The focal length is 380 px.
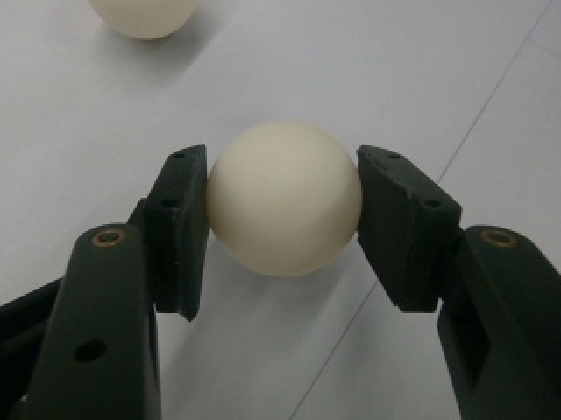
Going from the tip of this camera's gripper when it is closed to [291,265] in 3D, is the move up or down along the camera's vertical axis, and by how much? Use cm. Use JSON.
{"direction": "down", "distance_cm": 1.8}

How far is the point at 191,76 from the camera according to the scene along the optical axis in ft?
0.460

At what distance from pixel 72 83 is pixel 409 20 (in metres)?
0.134

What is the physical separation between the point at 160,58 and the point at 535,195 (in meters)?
0.146

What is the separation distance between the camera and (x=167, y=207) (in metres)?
0.075

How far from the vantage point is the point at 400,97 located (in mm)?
146

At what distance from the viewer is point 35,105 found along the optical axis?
13.1 centimetres

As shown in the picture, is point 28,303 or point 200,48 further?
point 200,48

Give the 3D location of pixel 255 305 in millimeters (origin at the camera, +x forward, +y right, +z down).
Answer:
(120, -8, 30)

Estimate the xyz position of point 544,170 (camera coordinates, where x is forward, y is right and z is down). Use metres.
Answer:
(0.143, 0.096, -0.014)

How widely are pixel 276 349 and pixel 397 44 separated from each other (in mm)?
124

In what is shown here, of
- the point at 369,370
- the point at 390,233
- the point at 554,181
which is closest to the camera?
the point at 390,233

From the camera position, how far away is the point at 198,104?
0.451ft

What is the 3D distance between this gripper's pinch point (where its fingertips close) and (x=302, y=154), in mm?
29

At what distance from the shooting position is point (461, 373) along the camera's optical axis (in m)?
0.070

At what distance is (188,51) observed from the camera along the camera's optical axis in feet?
0.470

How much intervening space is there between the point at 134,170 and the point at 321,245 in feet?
0.250

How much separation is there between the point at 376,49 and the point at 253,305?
0.109 metres

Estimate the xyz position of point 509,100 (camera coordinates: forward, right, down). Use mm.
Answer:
(151, 88, -42)

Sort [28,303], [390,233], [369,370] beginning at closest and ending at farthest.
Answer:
[28,303]
[390,233]
[369,370]

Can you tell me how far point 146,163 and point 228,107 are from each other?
0.118ft

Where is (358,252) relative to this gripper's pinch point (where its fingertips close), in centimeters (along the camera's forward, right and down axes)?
(2.0, 2.8, 1.9)

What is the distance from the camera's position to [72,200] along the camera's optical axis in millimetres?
123

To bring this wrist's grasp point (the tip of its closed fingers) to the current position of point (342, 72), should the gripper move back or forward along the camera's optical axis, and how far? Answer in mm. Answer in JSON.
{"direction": "forward", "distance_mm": 39}

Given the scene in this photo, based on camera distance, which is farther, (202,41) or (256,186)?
(202,41)

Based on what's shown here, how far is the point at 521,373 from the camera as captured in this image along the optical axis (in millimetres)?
51

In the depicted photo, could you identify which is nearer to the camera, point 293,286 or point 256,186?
point 256,186
